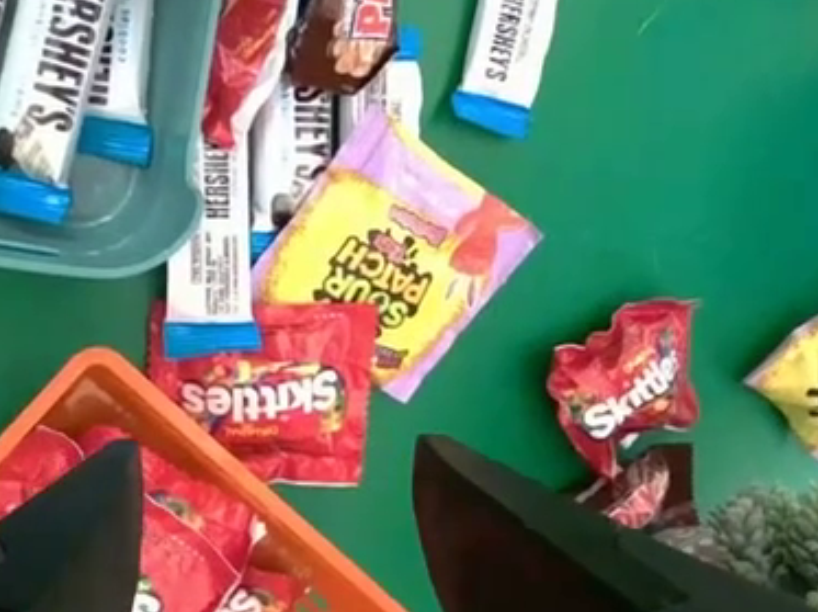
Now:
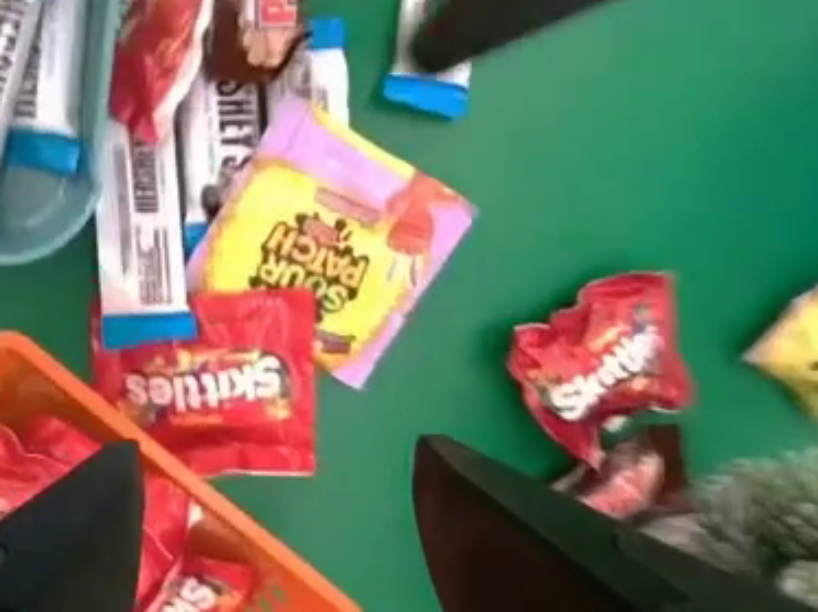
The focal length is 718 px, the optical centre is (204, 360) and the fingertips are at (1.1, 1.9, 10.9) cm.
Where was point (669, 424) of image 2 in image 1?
[682, 443]
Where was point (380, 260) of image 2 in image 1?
[441, 278]
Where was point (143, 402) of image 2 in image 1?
[199, 411]
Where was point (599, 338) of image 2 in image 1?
[631, 361]
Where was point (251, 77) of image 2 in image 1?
[330, 85]
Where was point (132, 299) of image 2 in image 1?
[198, 307]
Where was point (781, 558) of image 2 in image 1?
[799, 579]
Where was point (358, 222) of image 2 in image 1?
[425, 240]
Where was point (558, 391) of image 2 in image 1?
[590, 410]
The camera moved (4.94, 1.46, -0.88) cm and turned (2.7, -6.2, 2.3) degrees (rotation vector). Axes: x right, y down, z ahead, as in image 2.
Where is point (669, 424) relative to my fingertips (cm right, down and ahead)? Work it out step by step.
In image 1: (682, 443)
Lens distortion: small
Corrected for the turn = (682, 443) rotated by (-2.7, 6.2, -2.3) degrees = (811, 463)
Disparity in x = 811 - 669 = 142 px
Pixels from centre = 811 - 204 = 607 px
Depth = (focal length * move right - pixels from centre * move ahead) / disparity = (718 * 4.94 - 607 * (-0.88)) / 142 = (3546.92 - (-534.16)) / 142 = 4081.08 / 142 = 28.7 cm
Right of the camera: about 18.8 cm
Down from the camera: about 2.6 cm
Offset = (right, down, depth) - fingertips = (18.8, 2.6, 28.7) - (1.1, 1.9, 10.9) = (17.7, 0.7, 17.8) cm
Would closing now pinch that exact spot? no
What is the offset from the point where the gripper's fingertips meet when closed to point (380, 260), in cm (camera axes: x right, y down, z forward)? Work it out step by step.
In image 1: (441, 278)
Lens distortion: small
Corrected for the turn = (441, 278) rotated by (-2.7, 6.2, -2.3) degrees = (526, 298)
Disparity in x = 526 - 380 = 146 px
Pixels from centre = 526 - 204 = 322 px
Depth = (focal length * move right - pixels from centre * move ahead) / disparity = (718 * 4.94 - 322 * (-0.88)) / 146 = (3546.92 - (-283.36)) / 146 = 3830.28 / 146 = 26.2 cm
Right of the camera = (x - centre x) * depth / focal length = (380 - 204) * 26.2 / 718 = 6.4 cm
Down from the camera = (y - centre y) * depth / focal length = (260 - 360) * 26.2 / 718 = -3.6 cm
Offset = (right, down, depth) - fingertips = (6.4, -3.6, 26.2) - (1.1, 1.9, 10.9) = (5.3, -5.5, 15.3) cm
Would closing now pinch that exact spot? no
